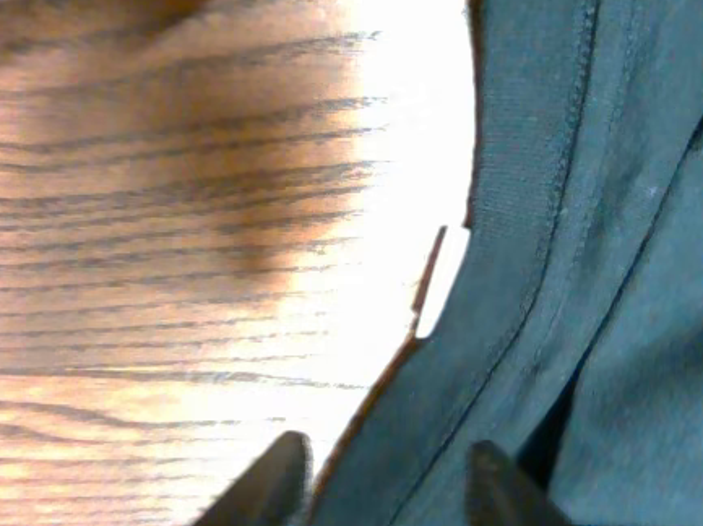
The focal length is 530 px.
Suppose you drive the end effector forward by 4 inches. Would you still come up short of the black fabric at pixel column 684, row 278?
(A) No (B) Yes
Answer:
A
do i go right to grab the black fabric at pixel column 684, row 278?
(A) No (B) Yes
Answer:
B
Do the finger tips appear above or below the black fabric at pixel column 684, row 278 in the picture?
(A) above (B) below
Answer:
B
